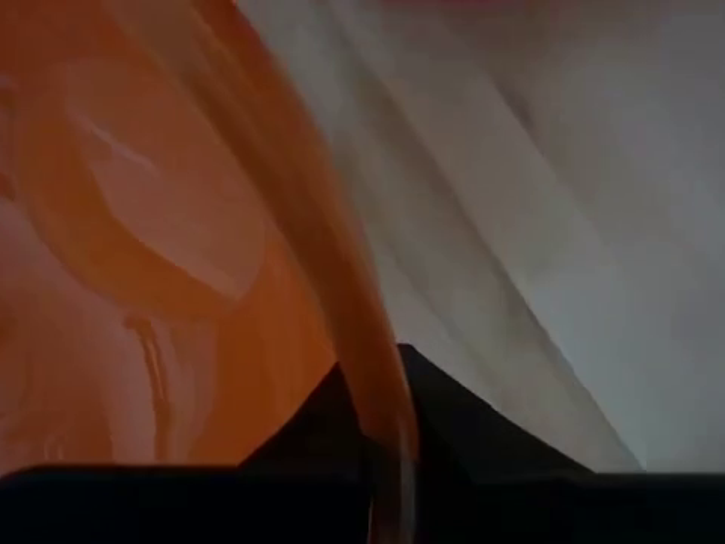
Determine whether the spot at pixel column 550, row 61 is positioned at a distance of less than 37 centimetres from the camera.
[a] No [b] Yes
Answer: b
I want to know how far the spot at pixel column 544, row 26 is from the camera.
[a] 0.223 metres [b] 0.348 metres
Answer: a
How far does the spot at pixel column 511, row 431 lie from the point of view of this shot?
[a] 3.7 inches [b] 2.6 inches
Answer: b
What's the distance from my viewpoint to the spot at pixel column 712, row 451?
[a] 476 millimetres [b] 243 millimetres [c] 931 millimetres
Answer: b
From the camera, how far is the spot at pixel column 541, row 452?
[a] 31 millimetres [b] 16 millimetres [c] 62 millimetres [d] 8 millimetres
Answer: c
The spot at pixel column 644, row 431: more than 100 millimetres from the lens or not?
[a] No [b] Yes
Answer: b
